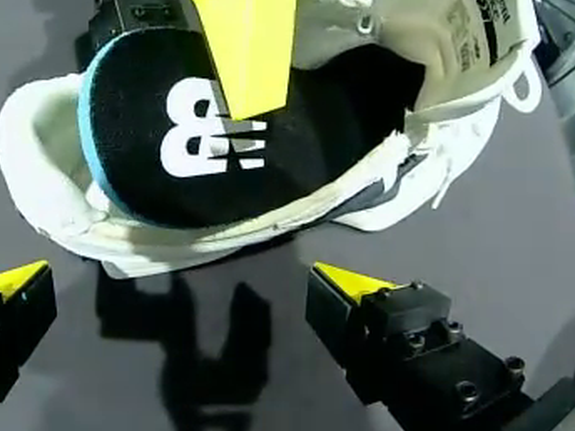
<question>What is the depth value of point x=54, y=376? Give it in centimeters.</question>
<answer>About 16.2 cm.</answer>
<question>Point x=10, y=316 closer than point x=117, y=373?</question>
<answer>Yes.</answer>
<question>How far away does point x=146, y=336 sit from the point where this was shot? Give it in centimeters.</question>
<answer>About 18.0 cm.</answer>
<question>What is the distance between the camera and point x=480, y=271? Give it in centimeters.</question>
<answer>About 23.9 cm.</answer>
<question>I'm wondering how far point x=10, y=316 is from point x=146, y=336. Give it in centimeters.</question>
<answer>About 12.3 cm.</answer>
<question>Which object lies further away from the lens, point x=315, y=35 or point x=295, y=251?</question>
<answer>Point x=295, y=251.</answer>
